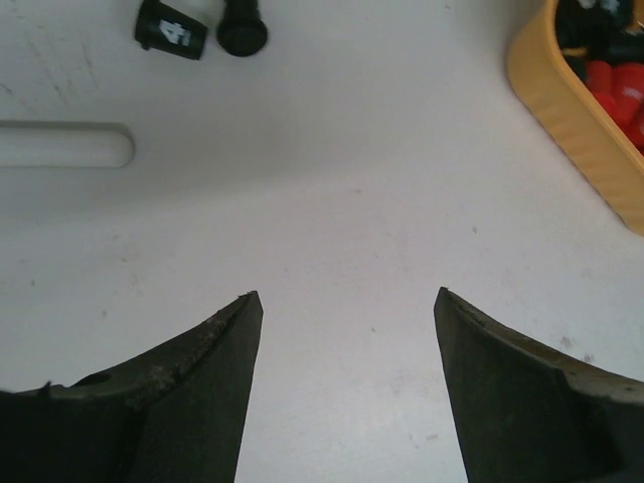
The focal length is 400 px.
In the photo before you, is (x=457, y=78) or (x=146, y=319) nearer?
(x=146, y=319)

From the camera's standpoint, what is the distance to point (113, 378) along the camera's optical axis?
7.2 cm

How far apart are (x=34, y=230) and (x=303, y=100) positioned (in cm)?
21.2

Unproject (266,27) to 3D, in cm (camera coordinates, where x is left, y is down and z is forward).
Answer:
(4.0, -15.2, 27.6)

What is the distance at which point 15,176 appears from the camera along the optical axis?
0.268 meters

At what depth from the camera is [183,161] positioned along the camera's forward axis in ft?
0.938

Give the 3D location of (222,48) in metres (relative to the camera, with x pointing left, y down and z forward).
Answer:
(0.075, -0.145, 0.292)

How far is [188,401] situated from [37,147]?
0.263 metres

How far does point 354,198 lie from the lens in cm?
30.5

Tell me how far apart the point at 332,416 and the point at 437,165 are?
0.693 ft

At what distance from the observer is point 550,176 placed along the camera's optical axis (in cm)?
33.1

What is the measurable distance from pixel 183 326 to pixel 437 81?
274 mm

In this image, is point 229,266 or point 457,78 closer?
point 229,266

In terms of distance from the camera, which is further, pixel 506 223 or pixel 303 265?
pixel 506 223

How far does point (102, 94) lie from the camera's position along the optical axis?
0.279 m

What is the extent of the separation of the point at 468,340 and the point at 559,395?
0.041 meters

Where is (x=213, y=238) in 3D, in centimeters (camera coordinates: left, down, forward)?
(8.0, -0.3, 28.7)

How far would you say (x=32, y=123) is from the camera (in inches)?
10.65

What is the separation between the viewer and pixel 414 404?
12.07 inches

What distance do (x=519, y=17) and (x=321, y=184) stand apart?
8.87 inches

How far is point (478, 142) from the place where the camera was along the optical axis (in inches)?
12.67
